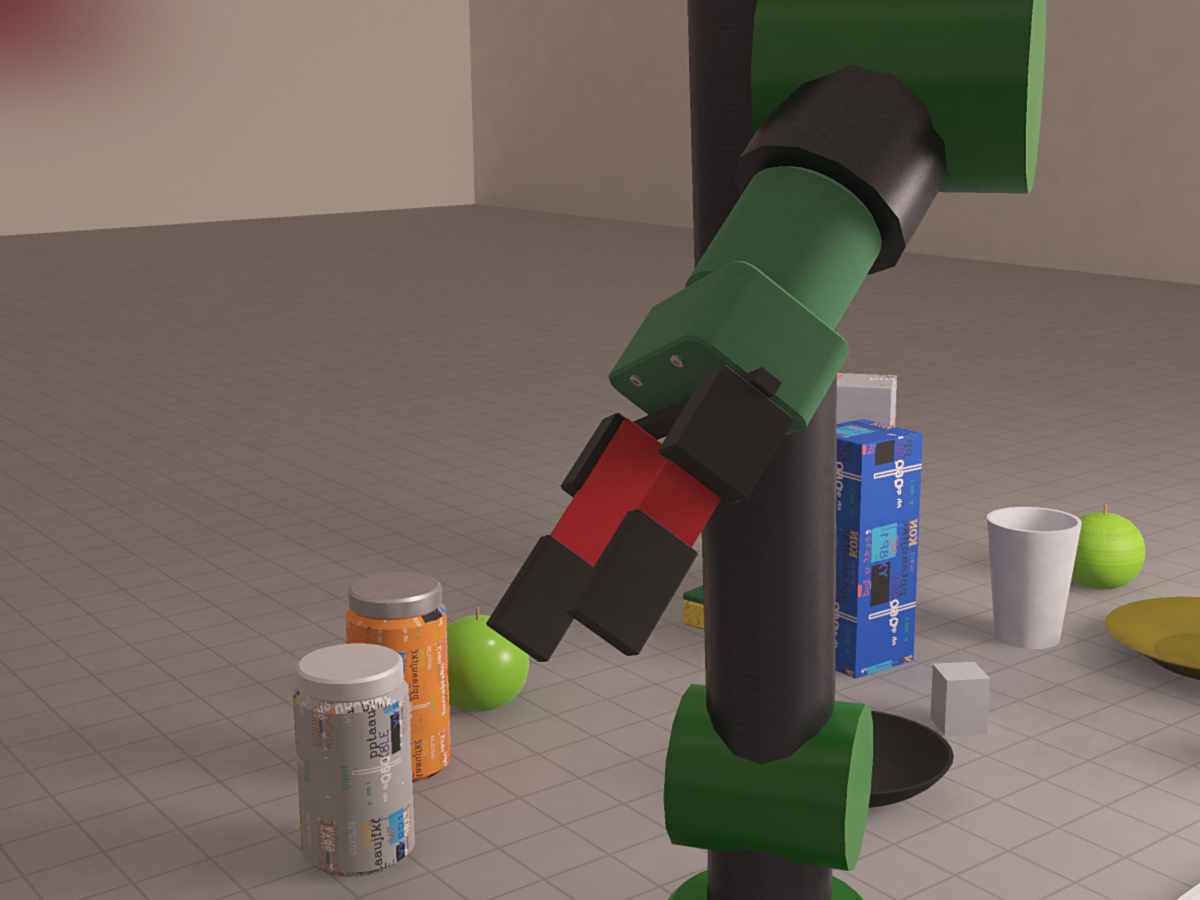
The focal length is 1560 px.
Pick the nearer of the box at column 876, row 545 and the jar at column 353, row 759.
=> jar
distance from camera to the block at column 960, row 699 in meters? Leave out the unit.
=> 1.17
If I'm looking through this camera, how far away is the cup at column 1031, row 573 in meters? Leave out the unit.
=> 1.33
